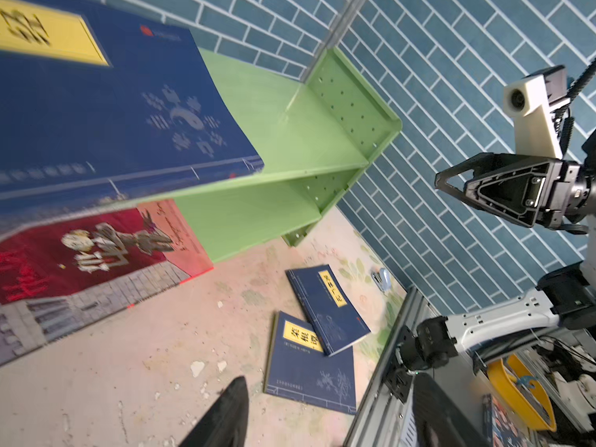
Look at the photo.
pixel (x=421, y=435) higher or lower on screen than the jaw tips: lower
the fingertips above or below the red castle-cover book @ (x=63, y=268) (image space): below
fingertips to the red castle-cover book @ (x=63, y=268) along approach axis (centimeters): 14.2
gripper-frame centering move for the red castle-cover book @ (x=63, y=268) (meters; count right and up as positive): [-0.237, -0.046]
